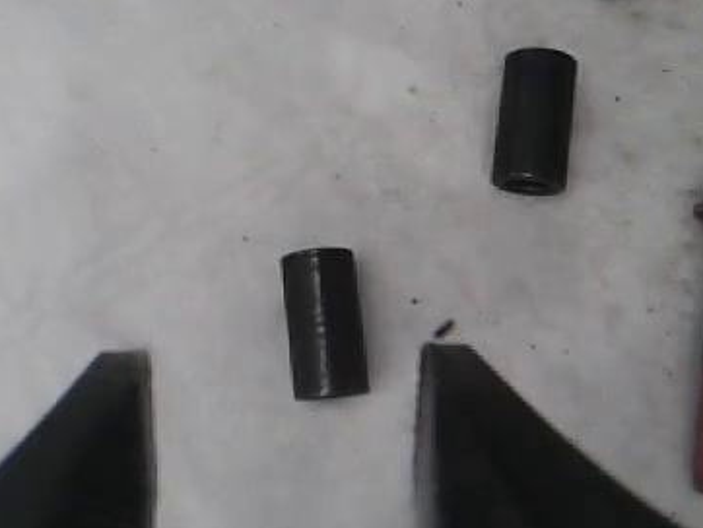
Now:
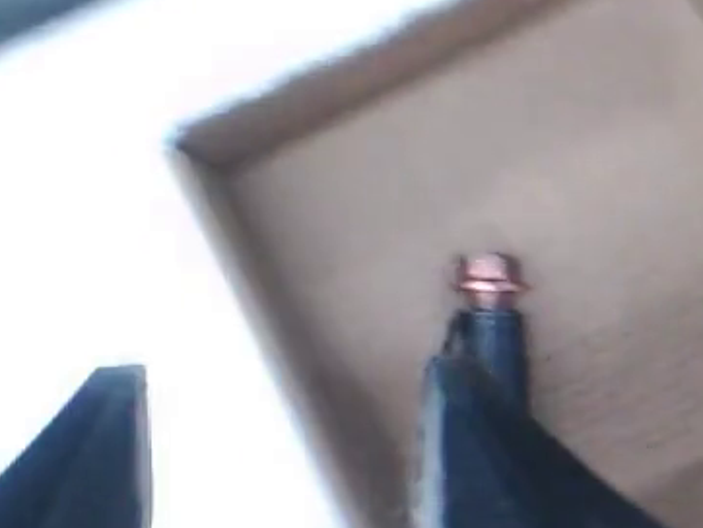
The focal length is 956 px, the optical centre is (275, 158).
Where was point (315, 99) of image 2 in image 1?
out of view
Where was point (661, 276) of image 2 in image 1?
out of view
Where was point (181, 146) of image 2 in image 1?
out of view
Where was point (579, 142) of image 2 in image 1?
out of view
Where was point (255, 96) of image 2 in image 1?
out of view
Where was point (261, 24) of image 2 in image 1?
out of view
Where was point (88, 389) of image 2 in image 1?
on the gripper
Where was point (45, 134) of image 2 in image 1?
out of view
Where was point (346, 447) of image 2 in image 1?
out of view
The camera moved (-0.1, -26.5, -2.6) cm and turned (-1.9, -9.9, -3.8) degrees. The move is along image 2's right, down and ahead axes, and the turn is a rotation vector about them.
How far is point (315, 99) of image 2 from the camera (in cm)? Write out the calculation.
Same point in image 1: out of view, so can't triangulate
Estimated depth ≈ 34.3 cm
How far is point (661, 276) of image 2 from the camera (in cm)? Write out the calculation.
Same point in image 1: out of view, so can't triangulate
Estimated depth ≈ 31.4 cm
